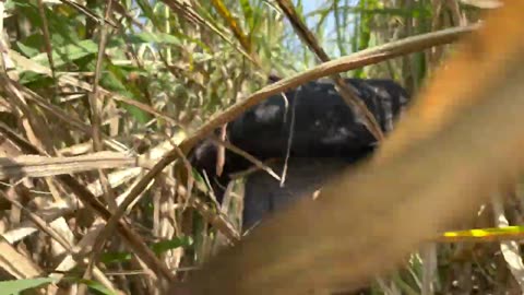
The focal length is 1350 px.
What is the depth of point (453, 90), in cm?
129.1
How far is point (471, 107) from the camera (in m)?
1.286
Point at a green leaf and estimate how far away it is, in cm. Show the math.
Location: (68, 52)
Endpoints: (34, 60), (97, 45)
Size in the image = sqrt((97 - 34)^2 + (60 - 45)^2) = 65 px
Physical size ≈ 12.0 cm
Distance = focal length * physical size / size in the image = 1350 * 12.0 / 65 = 249.2 cm
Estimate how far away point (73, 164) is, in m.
2.143
